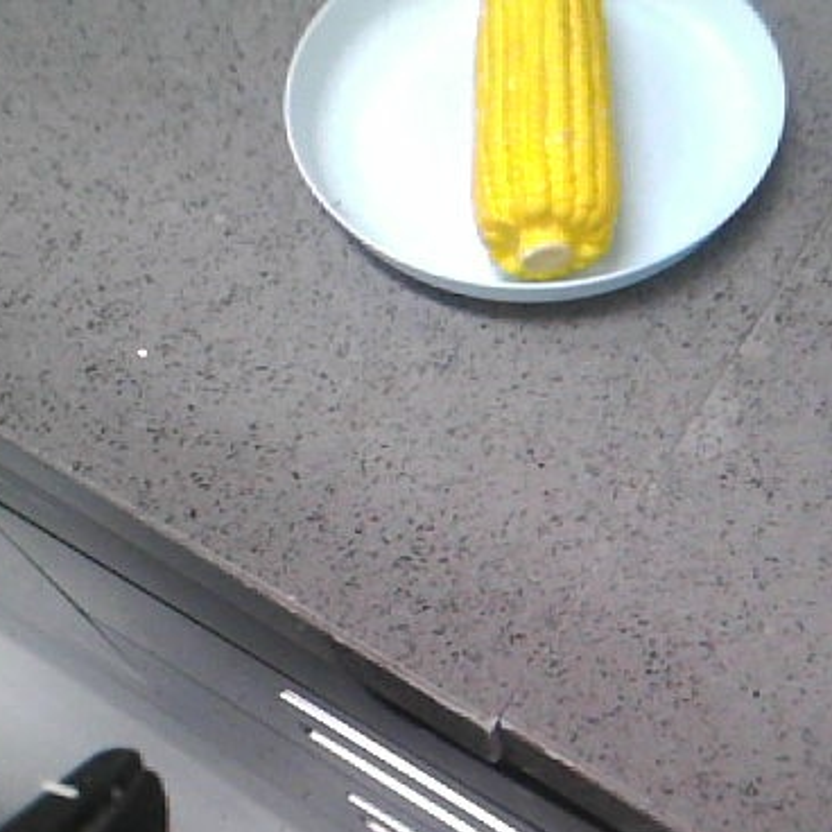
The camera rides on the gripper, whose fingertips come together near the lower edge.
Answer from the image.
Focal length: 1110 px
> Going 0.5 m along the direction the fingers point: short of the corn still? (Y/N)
N
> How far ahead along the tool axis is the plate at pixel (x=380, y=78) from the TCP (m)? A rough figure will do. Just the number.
0.38
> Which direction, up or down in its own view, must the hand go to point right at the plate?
up
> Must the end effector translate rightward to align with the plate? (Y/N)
N
